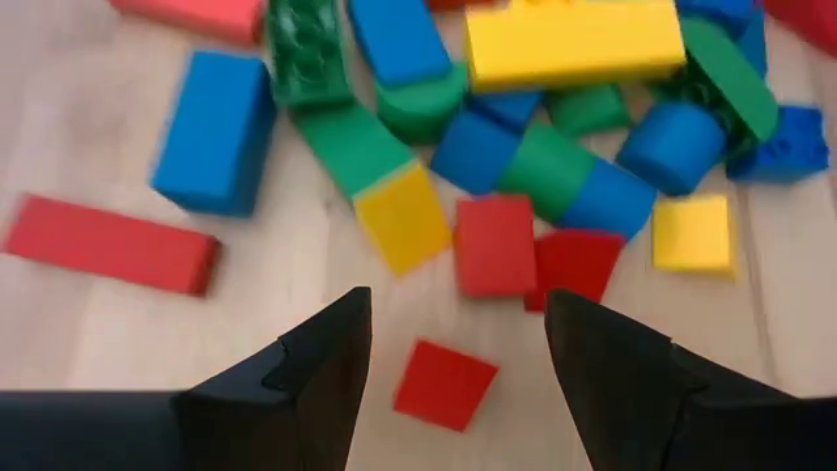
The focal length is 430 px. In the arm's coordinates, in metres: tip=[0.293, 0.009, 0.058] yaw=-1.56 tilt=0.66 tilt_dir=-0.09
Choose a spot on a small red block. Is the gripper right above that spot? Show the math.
Small red block: at (445, 383)
Where the gripper would land: (434, 336)
Offset right in the picture ≈ 0.004 m
Offset up in the picture ≈ -0.019 m
Picture right, in the arm's axes = (cos(yaw), sin(yaw)) = (cos(-1.56), sin(-1.56)) = (0.011, -1.000)
Picture up, in the arm's axes = (-sin(yaw), cos(yaw)) = (1.000, 0.011)
Move = offset right · picture right + offset up · picture up = 0.004 · (0.011, -1.000) + (-0.019) · (1.000, 0.011) = (-0.019, -0.004) m
New position = tip + move = (0.293, 0.009) + (-0.019, -0.004) = (0.274, 0.005) m
Length of the move = √((-0.019)² + (-0.004)²) = 0.019 m
Lined up (within 0.02 m)? 0.019 < 0.02, so yes
